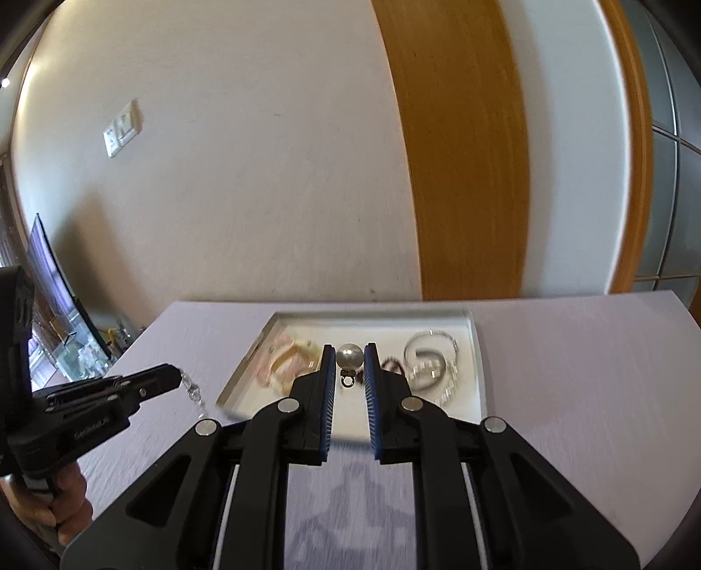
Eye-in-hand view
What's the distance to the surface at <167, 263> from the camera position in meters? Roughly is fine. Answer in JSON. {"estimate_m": 0.57}
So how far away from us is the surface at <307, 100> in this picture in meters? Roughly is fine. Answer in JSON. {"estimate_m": 0.31}
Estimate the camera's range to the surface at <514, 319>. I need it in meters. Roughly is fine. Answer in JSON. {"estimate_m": 0.33}
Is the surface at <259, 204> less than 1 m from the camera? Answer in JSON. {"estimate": true}
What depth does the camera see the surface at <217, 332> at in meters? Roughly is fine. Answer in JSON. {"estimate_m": 0.45}
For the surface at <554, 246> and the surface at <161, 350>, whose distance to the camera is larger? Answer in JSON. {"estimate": "surface at <161, 350>"}
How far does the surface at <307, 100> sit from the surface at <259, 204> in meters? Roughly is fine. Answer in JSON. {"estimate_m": 0.19}
